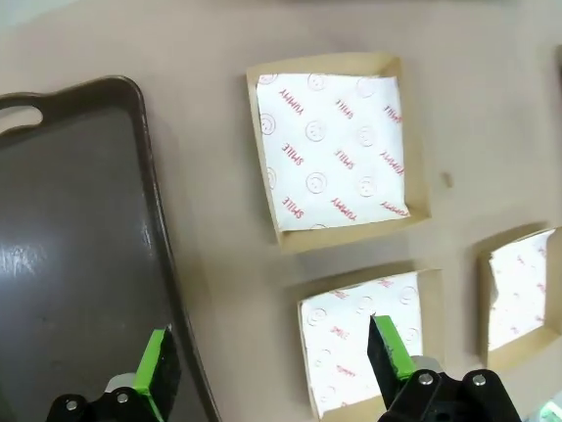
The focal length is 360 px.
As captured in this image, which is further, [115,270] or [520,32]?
[520,32]

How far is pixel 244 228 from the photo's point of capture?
29.6 centimetres

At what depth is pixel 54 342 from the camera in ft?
0.89

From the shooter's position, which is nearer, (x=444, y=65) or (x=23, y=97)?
(x=23, y=97)

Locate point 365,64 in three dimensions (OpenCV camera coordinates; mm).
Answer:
(74, -128, 287)

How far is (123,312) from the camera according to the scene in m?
0.28

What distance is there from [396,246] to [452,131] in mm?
129

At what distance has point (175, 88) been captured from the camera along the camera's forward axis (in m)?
0.28

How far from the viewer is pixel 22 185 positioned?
0.26m

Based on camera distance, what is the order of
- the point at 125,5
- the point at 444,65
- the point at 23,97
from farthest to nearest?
1. the point at 444,65
2. the point at 125,5
3. the point at 23,97

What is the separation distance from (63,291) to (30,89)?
190 millimetres

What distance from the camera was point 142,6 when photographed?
272mm

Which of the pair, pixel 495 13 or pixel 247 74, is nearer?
pixel 247 74

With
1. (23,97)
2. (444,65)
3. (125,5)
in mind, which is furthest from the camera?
(444,65)

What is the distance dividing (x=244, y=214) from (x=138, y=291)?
112 millimetres

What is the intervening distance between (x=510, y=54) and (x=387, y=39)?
170mm

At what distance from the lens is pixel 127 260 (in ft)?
0.92

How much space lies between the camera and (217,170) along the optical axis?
0.29 meters

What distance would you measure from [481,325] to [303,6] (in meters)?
0.37

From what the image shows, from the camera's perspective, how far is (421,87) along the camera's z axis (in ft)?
1.02

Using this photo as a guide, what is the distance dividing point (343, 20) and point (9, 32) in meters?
0.34

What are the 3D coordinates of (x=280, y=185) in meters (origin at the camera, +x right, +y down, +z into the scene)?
(0.000, -0.021, 0.296)

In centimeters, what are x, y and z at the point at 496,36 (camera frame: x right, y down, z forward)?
(25.1, -20.4, 32.5)
